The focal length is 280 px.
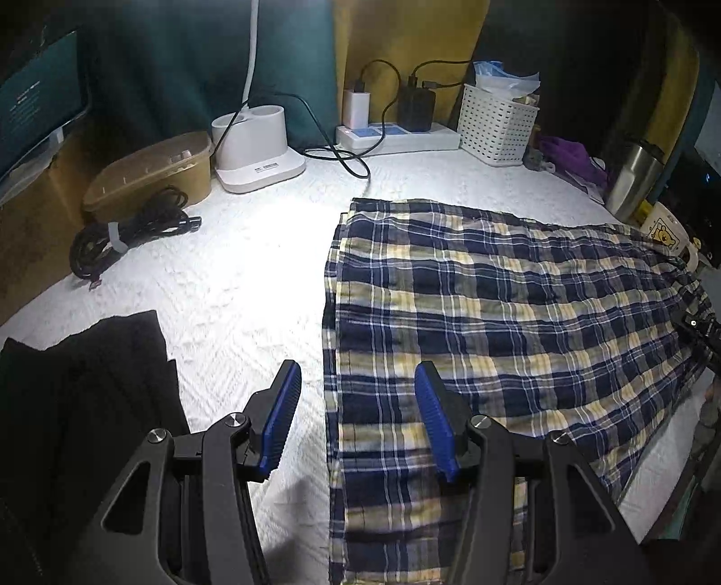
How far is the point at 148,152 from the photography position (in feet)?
0.75

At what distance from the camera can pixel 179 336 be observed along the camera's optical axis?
0.529ft

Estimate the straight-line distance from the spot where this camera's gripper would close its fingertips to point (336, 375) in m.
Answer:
0.02

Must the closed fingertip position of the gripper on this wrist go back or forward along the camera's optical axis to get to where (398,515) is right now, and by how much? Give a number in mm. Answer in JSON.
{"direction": "back", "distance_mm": 31}

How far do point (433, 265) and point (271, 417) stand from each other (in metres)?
0.15

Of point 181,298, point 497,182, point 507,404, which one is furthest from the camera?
point 497,182

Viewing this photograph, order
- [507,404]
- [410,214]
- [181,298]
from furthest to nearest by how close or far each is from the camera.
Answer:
[410,214] → [181,298] → [507,404]

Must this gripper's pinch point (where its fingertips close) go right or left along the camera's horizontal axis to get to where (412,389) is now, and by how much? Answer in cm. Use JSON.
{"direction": "right", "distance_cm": 3.0}

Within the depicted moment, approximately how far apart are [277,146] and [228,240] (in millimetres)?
157

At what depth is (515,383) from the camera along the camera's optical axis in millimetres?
148

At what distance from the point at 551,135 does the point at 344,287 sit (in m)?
0.57

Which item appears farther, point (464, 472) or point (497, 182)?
point (497, 182)

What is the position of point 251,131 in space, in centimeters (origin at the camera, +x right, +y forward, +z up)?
(-12.3, 25.9, 19.2)

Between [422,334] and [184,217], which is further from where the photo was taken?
[184,217]

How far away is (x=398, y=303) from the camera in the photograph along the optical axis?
17.2 cm

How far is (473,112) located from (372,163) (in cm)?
19.6

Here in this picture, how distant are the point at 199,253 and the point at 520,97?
451mm

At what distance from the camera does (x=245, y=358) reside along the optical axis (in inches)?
6.26

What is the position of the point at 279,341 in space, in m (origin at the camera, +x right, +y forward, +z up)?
(-0.050, 0.168, -0.027)

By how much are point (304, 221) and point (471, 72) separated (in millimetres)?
351

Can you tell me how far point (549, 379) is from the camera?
5.88 inches

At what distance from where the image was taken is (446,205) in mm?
229

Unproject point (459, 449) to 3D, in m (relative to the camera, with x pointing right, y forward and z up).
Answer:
(0.029, 0.068, -0.044)

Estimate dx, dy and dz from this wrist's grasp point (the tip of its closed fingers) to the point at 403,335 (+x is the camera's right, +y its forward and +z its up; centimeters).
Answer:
(2.7, 3.1, 1.2)

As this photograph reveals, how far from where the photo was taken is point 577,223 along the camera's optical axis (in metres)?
0.29

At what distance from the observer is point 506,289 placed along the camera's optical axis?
0.615 ft
